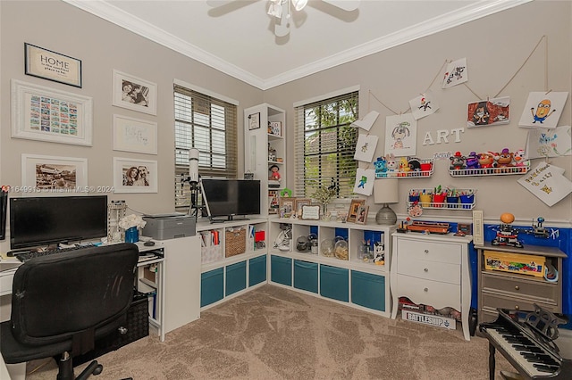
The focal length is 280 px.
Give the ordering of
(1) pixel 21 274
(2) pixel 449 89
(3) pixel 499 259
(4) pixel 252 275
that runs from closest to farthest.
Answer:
(1) pixel 21 274 → (3) pixel 499 259 → (2) pixel 449 89 → (4) pixel 252 275

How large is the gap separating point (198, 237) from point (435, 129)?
2445 mm

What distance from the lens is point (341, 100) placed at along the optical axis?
132 inches

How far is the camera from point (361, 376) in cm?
175

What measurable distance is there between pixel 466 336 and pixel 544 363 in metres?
1.00

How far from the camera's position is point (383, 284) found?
257cm

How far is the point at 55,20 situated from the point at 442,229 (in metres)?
3.56

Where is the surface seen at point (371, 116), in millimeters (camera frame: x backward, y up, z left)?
(-3033, 804, -930)

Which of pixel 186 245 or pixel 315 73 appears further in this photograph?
pixel 315 73

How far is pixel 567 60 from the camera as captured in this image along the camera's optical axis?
2133 millimetres

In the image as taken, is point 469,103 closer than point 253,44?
Yes

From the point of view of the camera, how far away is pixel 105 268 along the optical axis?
1.42 m

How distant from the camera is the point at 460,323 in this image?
2.39 m

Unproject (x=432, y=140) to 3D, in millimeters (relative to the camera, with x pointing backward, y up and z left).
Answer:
(-2682, 478, -1408)

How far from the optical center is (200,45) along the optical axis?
3004 millimetres

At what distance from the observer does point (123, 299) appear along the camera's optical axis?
1.55m

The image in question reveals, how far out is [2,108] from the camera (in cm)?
190

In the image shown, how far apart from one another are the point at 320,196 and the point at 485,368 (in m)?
2.01

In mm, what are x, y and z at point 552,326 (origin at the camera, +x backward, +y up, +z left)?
(-1396, -684, -1339)

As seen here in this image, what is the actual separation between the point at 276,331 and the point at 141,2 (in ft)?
9.76

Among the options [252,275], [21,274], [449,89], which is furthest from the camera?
[252,275]

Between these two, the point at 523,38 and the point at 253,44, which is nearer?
the point at 523,38

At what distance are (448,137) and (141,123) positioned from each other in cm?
289
